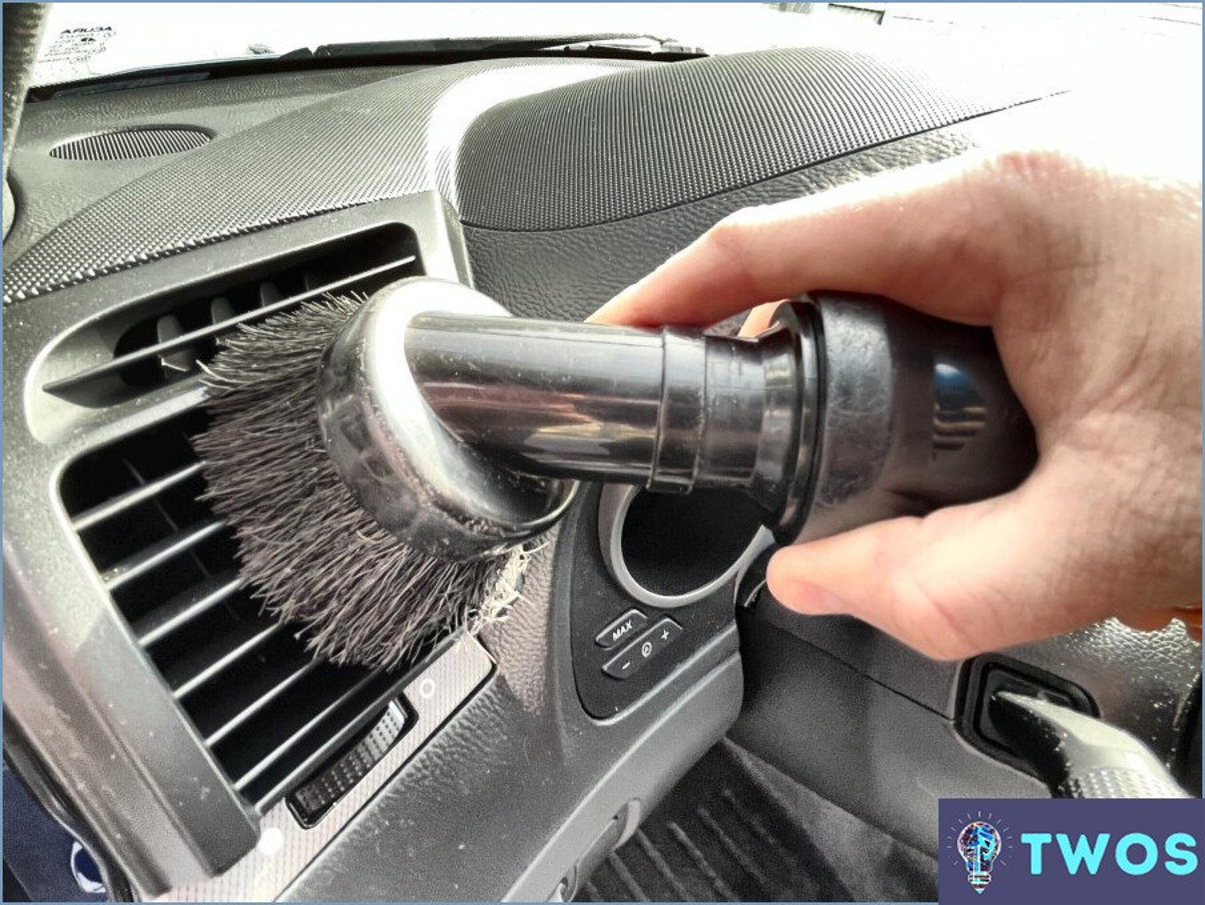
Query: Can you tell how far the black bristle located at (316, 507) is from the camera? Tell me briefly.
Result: 9.4 inches from the camera.
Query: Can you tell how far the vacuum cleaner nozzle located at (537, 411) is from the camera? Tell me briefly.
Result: 8.4 inches from the camera.
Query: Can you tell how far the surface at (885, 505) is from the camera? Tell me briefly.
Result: 8.2 inches from the camera.
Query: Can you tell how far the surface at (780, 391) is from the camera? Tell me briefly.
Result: 8.1 inches from the camera.
